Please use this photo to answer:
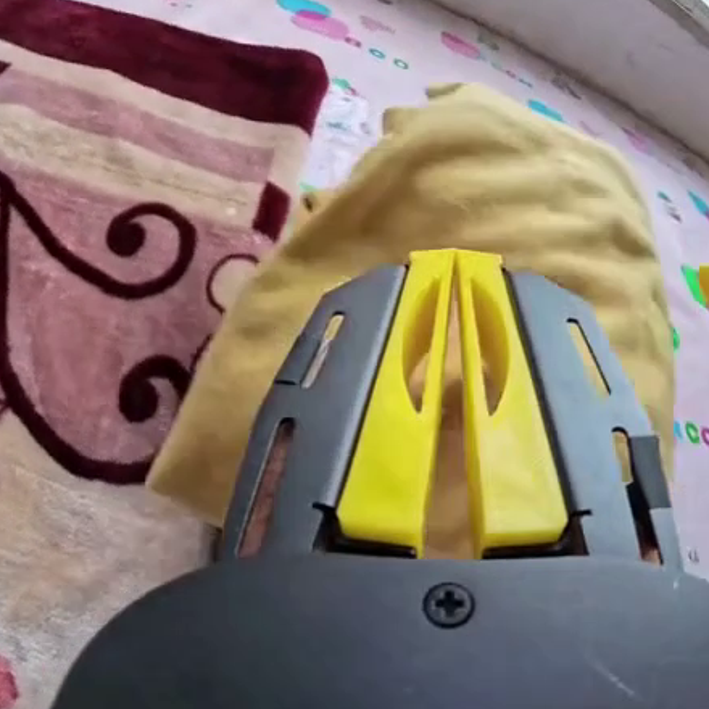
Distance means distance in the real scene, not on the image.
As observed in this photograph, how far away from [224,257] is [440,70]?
0.796 metres

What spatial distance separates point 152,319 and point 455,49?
3.538ft

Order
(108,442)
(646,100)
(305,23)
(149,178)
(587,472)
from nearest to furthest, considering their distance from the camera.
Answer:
1. (587,472)
2. (108,442)
3. (149,178)
4. (305,23)
5. (646,100)

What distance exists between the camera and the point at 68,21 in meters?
0.516

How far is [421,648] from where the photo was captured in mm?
50

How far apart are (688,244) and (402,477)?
124.0 centimetres

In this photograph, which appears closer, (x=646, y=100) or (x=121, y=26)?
(x=121, y=26)

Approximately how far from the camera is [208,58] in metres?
0.579

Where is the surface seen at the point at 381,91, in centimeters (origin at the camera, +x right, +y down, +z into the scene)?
(3.8, -49.4, 76.1)

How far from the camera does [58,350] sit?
1.155 ft

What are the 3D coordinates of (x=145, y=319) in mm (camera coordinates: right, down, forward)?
(-188, -25, 392)

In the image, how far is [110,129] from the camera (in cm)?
46.3

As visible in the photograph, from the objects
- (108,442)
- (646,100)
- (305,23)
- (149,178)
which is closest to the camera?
(108,442)

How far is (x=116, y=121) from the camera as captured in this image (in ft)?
1.543

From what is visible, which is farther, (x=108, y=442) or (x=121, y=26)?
(x=121, y=26)

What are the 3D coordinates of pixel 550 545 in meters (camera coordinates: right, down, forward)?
(0.029, 0.031, 0.064)

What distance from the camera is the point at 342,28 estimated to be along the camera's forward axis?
0.846 metres

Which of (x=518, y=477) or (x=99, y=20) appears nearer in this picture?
(x=518, y=477)

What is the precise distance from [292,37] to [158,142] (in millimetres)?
472

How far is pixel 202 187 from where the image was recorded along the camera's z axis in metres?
0.471

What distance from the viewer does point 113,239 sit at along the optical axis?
0.412 m

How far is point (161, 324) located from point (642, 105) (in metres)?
1.750

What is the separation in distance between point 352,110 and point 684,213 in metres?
1.013
